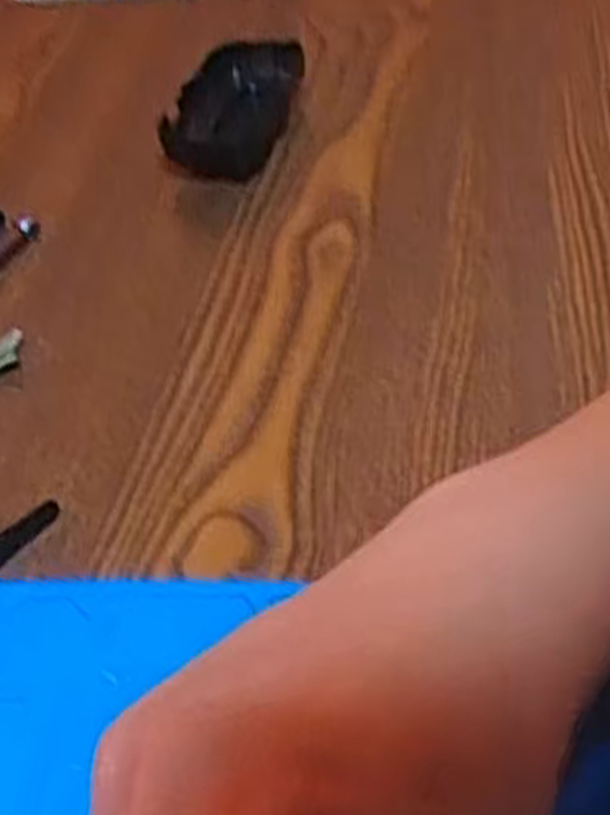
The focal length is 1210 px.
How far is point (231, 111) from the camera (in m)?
0.615
